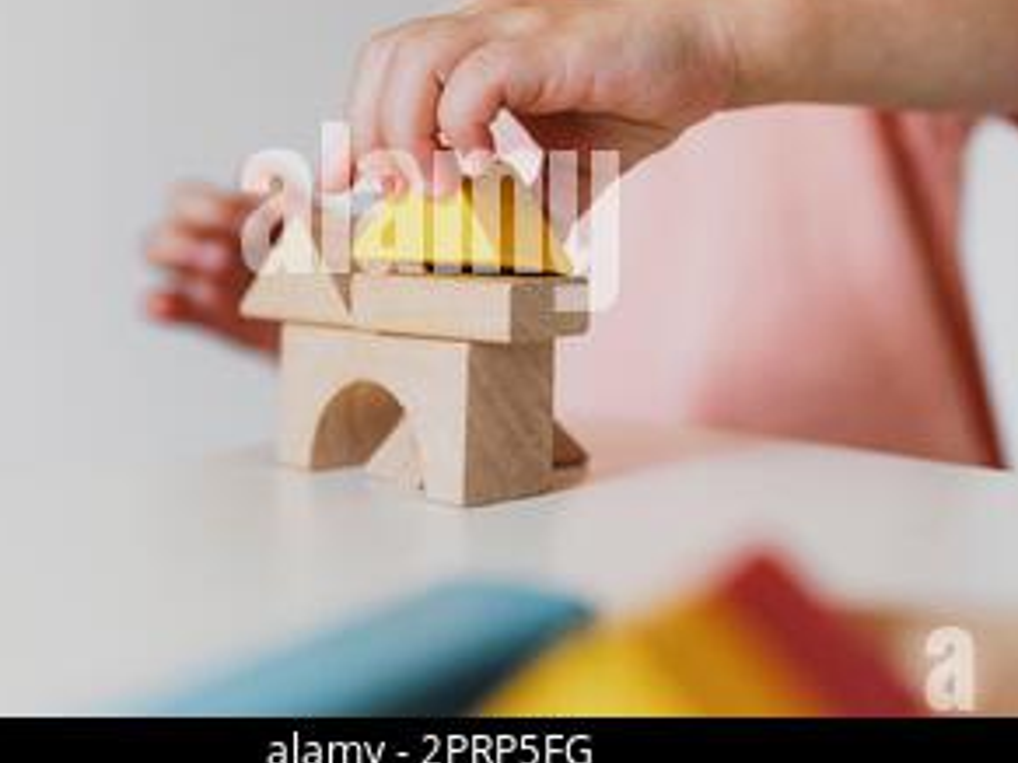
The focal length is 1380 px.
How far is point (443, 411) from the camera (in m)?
0.425
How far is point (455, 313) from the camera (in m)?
0.412
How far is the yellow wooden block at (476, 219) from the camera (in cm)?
42.4
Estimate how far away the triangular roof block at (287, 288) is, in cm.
46.7
